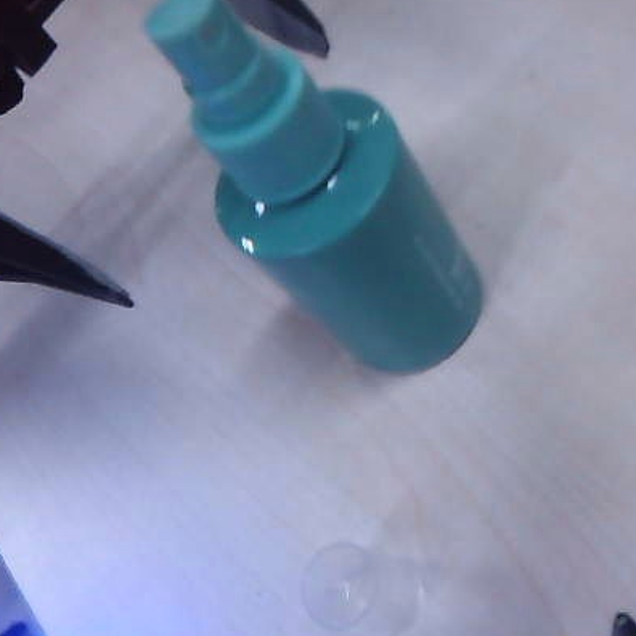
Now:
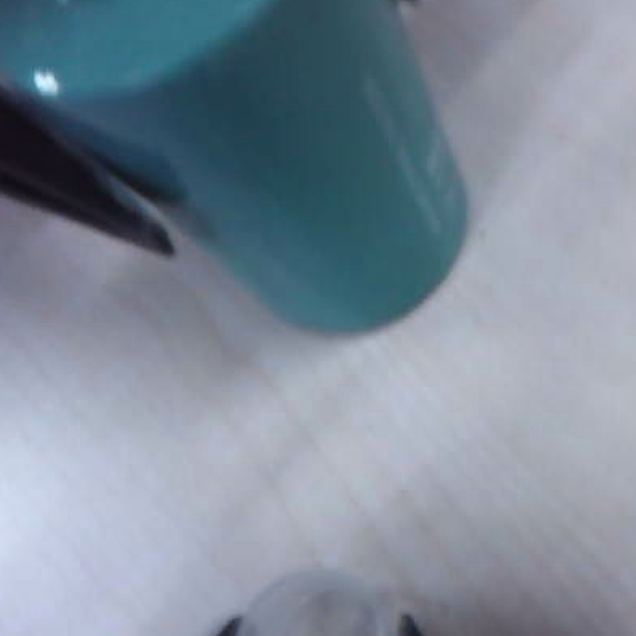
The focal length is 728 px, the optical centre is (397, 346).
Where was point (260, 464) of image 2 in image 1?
[366, 446]
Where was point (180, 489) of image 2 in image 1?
[314, 464]
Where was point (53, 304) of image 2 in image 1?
[220, 351]
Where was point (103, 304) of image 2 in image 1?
[255, 350]
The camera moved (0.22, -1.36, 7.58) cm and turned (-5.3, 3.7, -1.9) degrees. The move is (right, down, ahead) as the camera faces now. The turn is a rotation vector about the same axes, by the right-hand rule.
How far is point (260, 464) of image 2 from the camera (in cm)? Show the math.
Same point in image 1: (366, 446)
Lens distortion: small
Corrected for the turn = (366, 446) rotated by (5.3, -3.7, 1.9) degrees = (317, 377)
Parallax in y = 377 - 464 = -87 px
Pixels from centre = 377 - 346 = 31 px
Depth = (focal length * move down - pixels from centre * move ahead) / parallax = (728 * (-1.36) - 31 * 7.58) / (-87) = (-990.08 - 234.98) / (-87) = -1225.06 / (-87) = 14.1 cm
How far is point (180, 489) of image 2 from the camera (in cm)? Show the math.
Same point in image 1: (314, 464)
Lens distortion: small
Corrected for the turn = (314, 464) rotated by (5.3, -3.7, 1.9) degrees = (264, 393)
Parallax in y = 393 - 489 = -96 px
Pixels from centre = 393 - 346 = 47 px
Depth = (focal length * move down - pixels from centre * move ahead) / parallax = (728 * (-1.36) - 47 * 7.58) / (-96) = (-990.08 - 356.26) / (-96) = -1346.34 / (-96) = 14.0 cm
